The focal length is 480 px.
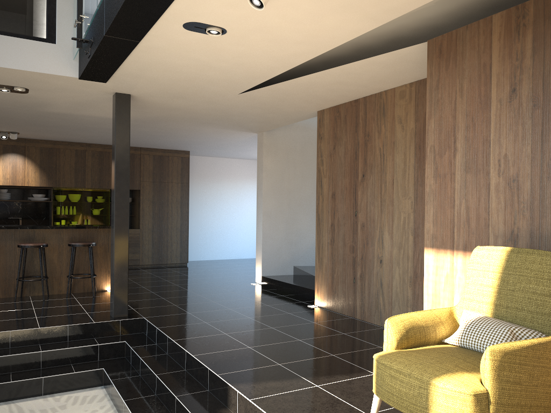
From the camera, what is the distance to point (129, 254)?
10.6 meters

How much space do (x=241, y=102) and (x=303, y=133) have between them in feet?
8.82

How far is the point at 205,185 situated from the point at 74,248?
5.47 metres

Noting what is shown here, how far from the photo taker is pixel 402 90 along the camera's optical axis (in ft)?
17.0

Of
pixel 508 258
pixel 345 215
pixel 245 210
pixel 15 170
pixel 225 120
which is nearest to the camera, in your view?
pixel 508 258

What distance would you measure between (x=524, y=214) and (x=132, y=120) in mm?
5987

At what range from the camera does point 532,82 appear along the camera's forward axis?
3.07 m

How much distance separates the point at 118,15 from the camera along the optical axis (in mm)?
3384

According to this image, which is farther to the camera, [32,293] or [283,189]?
[283,189]

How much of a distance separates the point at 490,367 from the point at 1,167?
381 inches

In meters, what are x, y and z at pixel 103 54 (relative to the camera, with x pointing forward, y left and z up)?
(4.24, 1.53, 1.41)

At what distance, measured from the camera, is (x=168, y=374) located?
4.29 meters

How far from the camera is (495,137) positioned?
329 centimetres

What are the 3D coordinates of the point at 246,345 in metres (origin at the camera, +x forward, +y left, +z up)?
(4.61, 0.28, -1.28)

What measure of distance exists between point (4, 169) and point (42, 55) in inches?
212

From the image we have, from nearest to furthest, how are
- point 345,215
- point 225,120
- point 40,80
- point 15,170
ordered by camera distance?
point 40,80, point 345,215, point 225,120, point 15,170

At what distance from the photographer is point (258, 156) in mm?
8576

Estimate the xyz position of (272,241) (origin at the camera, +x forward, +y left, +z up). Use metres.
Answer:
(8.48, 0.05, -0.51)

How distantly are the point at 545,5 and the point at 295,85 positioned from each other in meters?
2.72

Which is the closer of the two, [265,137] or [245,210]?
[265,137]

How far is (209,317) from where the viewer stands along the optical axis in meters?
5.82

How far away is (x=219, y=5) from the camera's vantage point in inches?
127

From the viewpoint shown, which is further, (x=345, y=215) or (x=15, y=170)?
(x=15, y=170)
